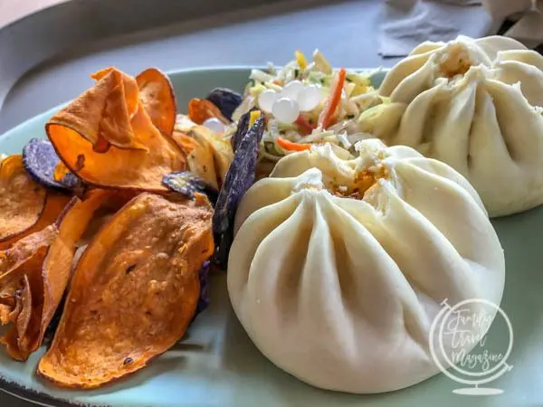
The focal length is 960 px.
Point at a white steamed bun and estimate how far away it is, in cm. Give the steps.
Pixel: (358, 264)
Opposite edges: (236, 313), (486, 212)
Apparent size = √((486 - 236)² + (313 - 212)²) = 270 px
Real size ≈ 8.8 cm
Distance from the camera = focal length · real size / apparent size = 960 · 8.8 / 270 = 31.3 cm
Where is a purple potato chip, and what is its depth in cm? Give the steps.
Pixel: (236, 189)
Opposite edges: (214, 261), (261, 115)
Apparent size = √((261 - 214)² + (261 - 115)²) = 153 px
Real size ≈ 5.5 cm
Distance from the camera = focal length · real size / apparent size = 960 · 5.5 / 153 = 34.5 cm
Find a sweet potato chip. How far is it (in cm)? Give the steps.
Pixel: (130, 292)
Opposite edges: (67, 386), (197, 196)
Apparent size = √((197 - 67)² + (386 - 196)²) = 230 px
Real size ≈ 8.1 cm
Distance from the camera = focal length · real size / apparent size = 960 · 8.1 / 230 = 33.8 cm
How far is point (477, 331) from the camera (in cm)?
31.7
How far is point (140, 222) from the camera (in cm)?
35.2
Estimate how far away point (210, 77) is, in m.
0.480
